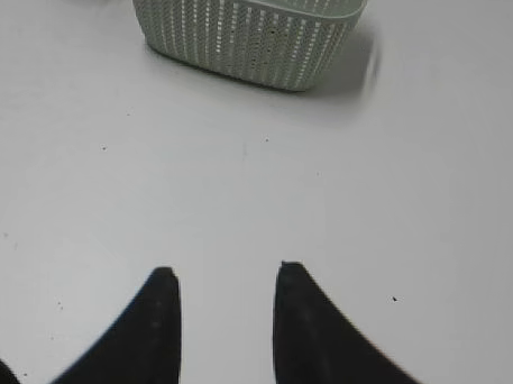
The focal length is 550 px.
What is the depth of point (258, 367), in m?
0.343
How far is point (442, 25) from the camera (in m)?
0.589
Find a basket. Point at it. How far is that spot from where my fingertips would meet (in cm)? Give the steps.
Where the fingertips would meet: at (230, 310), depth ≈ 12.1 cm
Basket: at (249, 7), depth ≈ 42.1 cm
Ahead = object depth − fingertip depth = 42.1 − 12.1 = 30.0 cm
Right of the fingertips ≈ 1.2 cm
Down from the fingertips ≈ -16.8 cm
Distance = √(ahead² + right² + down²) = √(30.0² + 1.2² + (-16.8)²) = 34.4 cm
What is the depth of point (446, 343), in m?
0.365
